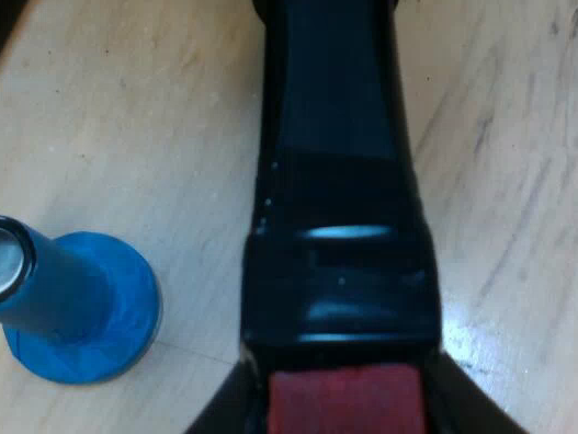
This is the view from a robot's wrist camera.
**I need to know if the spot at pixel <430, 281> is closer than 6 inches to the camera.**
yes

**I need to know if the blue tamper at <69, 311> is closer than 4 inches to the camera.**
no

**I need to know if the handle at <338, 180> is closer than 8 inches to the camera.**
yes

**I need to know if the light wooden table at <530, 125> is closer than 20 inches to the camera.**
yes

